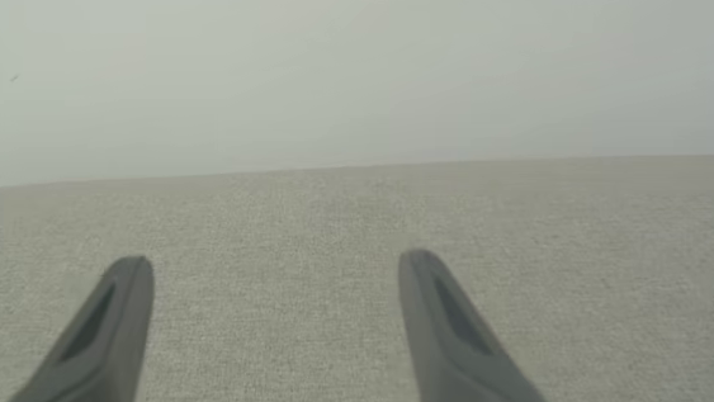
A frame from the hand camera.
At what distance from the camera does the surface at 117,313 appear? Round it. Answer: 9 cm
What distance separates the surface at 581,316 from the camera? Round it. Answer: 30 cm
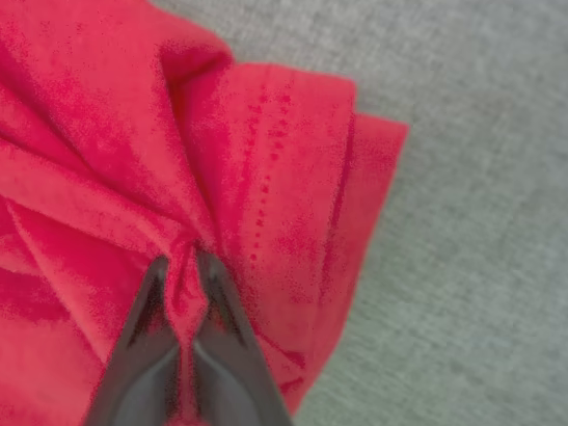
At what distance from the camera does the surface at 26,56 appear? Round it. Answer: 10 cm
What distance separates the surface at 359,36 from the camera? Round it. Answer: 11 cm
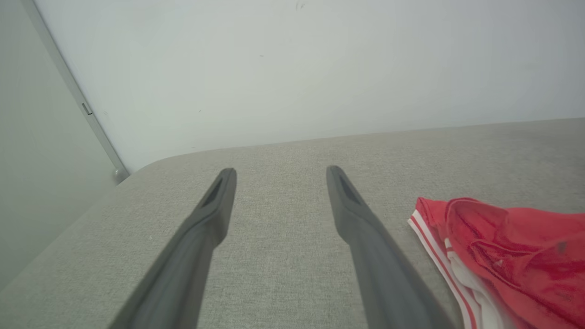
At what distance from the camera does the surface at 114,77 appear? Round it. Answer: 61 cm
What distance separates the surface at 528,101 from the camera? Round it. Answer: 54 cm
